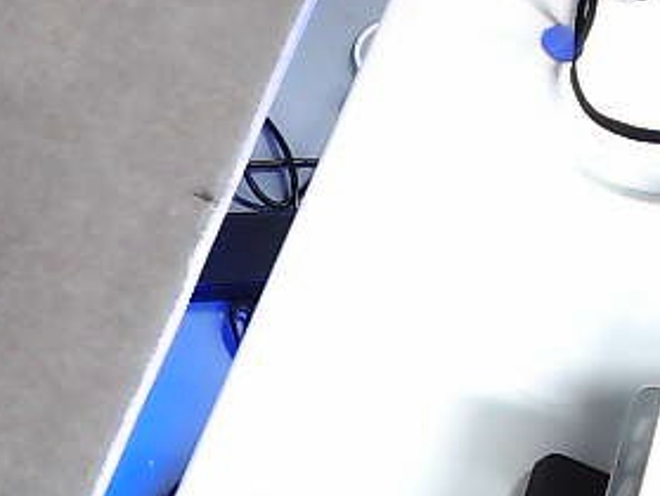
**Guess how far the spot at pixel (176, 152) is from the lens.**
The camera is 45.2cm from the spot at pixel (176, 152).

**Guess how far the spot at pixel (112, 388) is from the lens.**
The camera is 40.0cm from the spot at pixel (112, 388).

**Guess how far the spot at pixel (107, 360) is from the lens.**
The camera is 40.4cm from the spot at pixel (107, 360).

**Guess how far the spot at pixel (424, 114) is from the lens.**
The camera is 57.3cm from the spot at pixel (424, 114).

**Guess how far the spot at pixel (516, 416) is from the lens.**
The camera is 50.8cm from the spot at pixel (516, 416).

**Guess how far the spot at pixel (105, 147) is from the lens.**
The camera is 44.4cm from the spot at pixel (105, 147).

